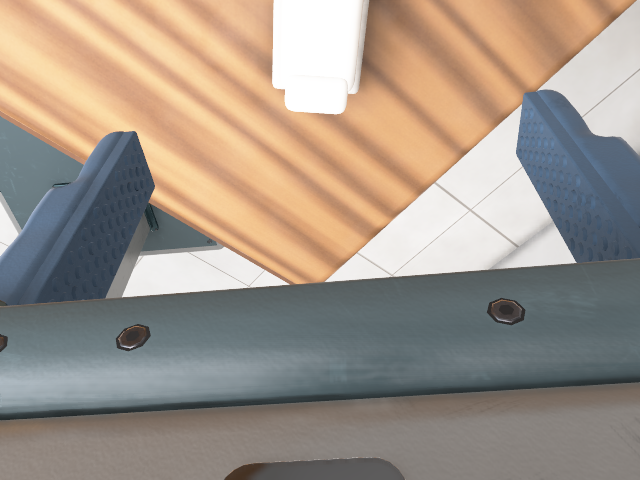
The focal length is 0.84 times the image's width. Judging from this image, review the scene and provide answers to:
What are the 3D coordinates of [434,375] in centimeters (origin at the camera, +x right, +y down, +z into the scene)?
(1.4, 1.6, 6.4)

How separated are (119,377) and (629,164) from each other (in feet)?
0.36

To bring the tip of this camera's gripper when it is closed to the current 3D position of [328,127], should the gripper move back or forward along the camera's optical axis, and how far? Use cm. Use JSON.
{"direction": "forward", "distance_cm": 25.4}

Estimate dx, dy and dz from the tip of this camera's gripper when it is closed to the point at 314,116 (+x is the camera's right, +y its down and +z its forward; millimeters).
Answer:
(-7, -64, 249)

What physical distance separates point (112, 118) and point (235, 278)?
1.20 meters

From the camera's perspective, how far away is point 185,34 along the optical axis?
37.3 cm

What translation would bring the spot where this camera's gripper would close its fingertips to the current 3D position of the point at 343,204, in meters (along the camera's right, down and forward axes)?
(0.018, -0.001, 0.299)

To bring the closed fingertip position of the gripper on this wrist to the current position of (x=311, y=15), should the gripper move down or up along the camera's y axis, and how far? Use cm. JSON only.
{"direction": "up", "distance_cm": 10.1}

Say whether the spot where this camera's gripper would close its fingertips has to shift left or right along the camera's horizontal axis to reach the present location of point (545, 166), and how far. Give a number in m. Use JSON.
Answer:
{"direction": "right", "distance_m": 0.055}

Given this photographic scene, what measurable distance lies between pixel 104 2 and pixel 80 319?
346 mm

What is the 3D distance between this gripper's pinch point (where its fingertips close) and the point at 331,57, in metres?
0.19

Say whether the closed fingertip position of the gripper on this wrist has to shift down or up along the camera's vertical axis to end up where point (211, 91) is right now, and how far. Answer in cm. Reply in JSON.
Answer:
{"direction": "up", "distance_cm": 8.0}

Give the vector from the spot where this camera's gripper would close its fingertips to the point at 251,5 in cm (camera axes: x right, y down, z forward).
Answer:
(-4.8, -12.7, 20.0)

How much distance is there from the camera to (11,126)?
1.01 metres

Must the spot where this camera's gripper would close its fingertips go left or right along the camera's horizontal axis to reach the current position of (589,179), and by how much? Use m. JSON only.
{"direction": "right", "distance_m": 0.055}

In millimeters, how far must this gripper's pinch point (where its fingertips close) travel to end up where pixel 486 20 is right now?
261

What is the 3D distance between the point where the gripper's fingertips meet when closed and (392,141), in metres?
0.27

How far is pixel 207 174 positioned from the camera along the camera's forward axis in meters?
0.44

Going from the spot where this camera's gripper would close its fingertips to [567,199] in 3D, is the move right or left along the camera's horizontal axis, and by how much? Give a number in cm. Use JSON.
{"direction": "right", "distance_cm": 5.5}

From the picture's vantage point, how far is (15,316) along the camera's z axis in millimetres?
81
